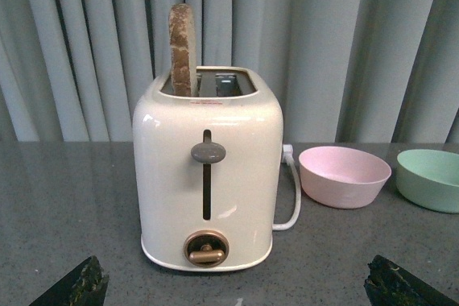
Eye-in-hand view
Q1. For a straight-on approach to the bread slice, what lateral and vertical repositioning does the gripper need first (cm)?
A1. Left 2.6 centimetres, up 4.6 centimetres

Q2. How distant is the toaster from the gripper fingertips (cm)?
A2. 12.7 centimetres

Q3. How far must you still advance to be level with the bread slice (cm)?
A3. 23.7 centimetres

